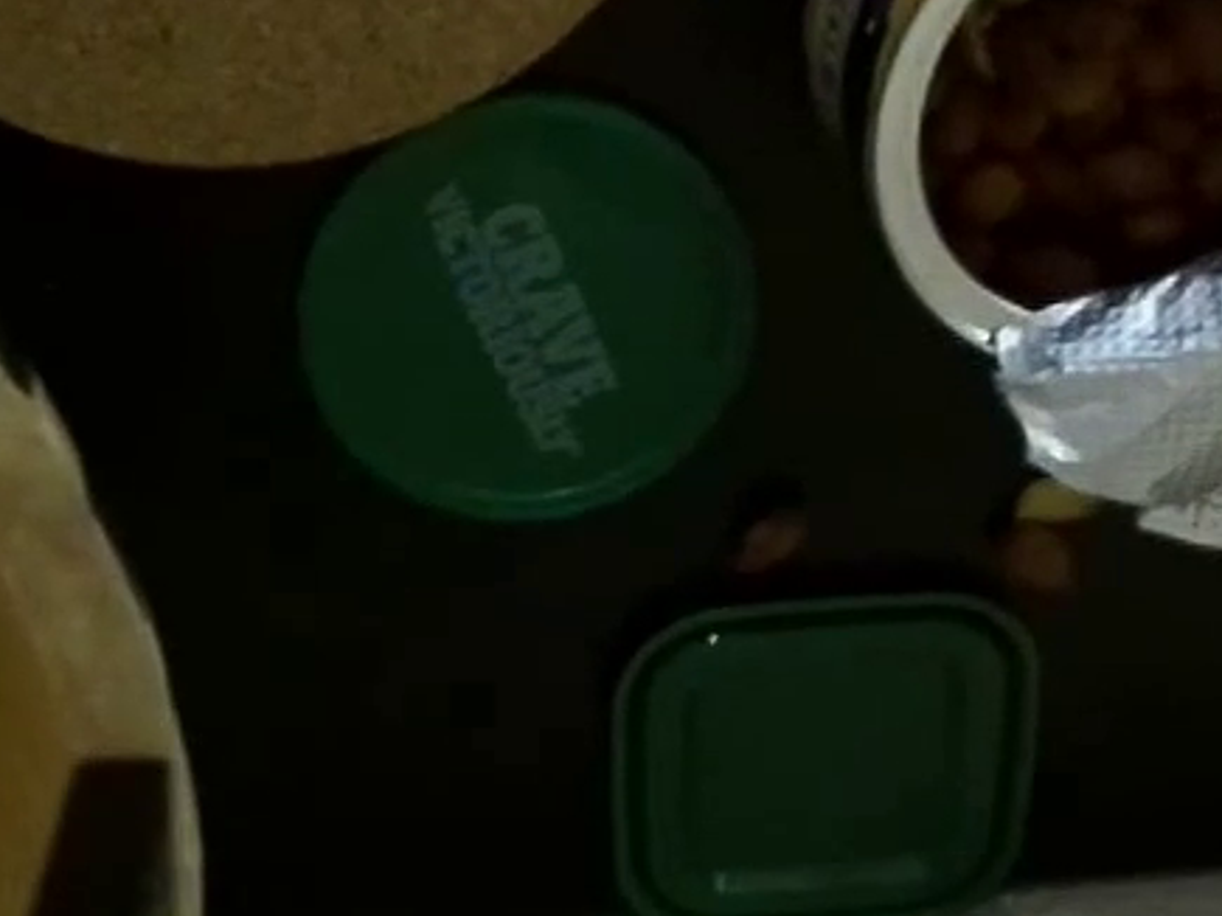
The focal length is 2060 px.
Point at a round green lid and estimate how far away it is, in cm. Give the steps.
Pixel: (532, 245)
Edges: (301, 307), (751, 307)
Span in pixels = 751 - 301 = 450 px
Actual span ≈ 8.6 cm
Depth = focal length × actual span / span in pixels = 2060 × 8.6 / 450 = 39.4 cm
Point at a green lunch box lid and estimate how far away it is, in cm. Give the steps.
Pixel: (821, 717)
Edges: (615, 778), (1033, 755)
Span in pixels = √((1033 - 615)² + (778 - 755)²) = 419 px
Actual span ≈ 9.1 cm
Depth = focal length × actual span / span in pixels = 2060 × 9.1 / 419 = 44.7 cm
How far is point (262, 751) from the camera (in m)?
0.455
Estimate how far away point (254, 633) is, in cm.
43.8
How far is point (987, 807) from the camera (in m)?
0.459
